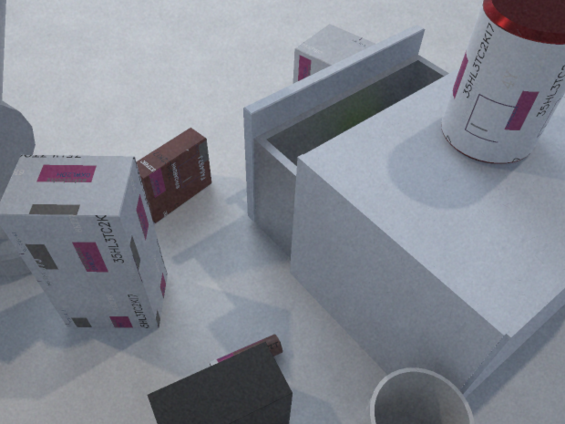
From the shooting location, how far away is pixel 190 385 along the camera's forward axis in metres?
0.37

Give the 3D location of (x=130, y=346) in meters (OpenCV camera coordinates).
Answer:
(-0.142, 0.125, 0.469)

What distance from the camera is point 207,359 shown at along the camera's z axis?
462 millimetres

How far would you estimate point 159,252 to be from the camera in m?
0.48

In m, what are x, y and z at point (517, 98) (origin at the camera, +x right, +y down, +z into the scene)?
(0.158, -0.077, 0.351)

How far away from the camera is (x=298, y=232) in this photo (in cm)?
46.5

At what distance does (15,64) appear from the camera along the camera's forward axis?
74.8 centimetres

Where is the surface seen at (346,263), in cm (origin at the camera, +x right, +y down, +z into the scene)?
(5.3, 4.2, 41.9)

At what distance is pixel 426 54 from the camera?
78.8 cm

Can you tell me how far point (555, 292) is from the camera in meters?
0.33

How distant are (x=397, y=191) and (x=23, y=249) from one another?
0.937ft

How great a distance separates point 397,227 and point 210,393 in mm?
182

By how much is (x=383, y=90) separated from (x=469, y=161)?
0.17 m

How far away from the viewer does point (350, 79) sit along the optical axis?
0.51m

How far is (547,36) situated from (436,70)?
22.6 centimetres

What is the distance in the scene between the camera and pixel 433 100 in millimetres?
451
